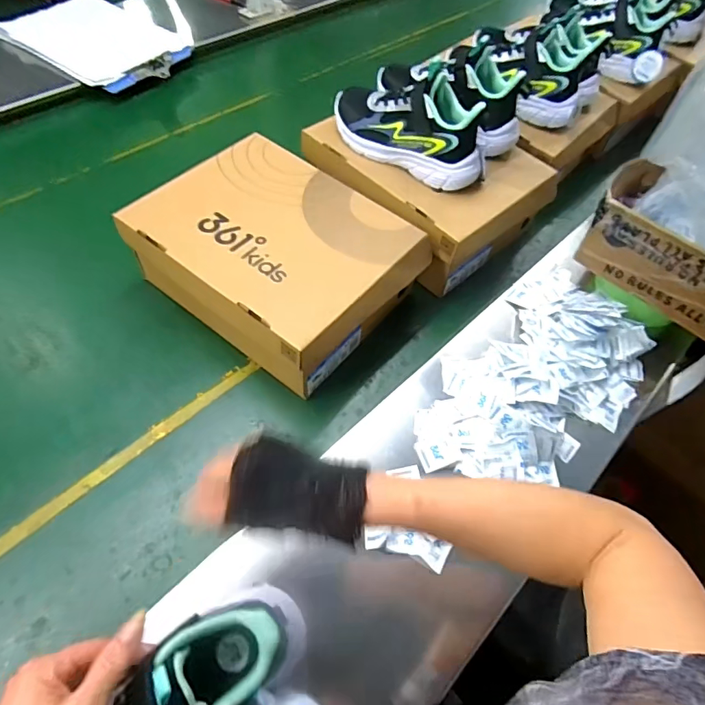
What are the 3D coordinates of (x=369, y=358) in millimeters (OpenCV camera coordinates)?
(23, 9, 641)

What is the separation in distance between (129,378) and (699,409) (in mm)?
975

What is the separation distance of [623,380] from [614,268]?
0.150 m

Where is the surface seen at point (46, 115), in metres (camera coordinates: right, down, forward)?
(-0.517, -0.400, 0.834)

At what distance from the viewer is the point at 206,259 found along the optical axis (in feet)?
1.799

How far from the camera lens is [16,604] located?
44.6 cm

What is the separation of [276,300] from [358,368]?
15.7 centimetres

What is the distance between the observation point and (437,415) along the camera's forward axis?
0.556 metres

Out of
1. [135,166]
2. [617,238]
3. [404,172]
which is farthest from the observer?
[135,166]

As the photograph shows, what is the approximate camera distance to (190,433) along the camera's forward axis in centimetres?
55.8

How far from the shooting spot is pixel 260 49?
1049 mm

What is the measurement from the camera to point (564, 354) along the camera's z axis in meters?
0.594

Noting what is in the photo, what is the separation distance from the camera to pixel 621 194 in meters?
0.685

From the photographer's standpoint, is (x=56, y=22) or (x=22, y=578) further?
(x=56, y=22)

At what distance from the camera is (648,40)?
839 mm

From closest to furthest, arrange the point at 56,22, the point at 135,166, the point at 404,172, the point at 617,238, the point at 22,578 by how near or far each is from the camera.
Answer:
1. the point at 22,578
2. the point at 617,238
3. the point at 404,172
4. the point at 135,166
5. the point at 56,22

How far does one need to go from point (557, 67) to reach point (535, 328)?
1.352ft

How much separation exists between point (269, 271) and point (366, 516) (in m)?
0.329

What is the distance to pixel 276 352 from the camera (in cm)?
53.0

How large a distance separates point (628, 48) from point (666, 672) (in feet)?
3.295

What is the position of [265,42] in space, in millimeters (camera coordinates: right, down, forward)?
(-190, -674, 1065)

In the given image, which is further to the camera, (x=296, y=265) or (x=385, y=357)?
(x=385, y=357)

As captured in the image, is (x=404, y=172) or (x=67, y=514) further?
(x=404, y=172)
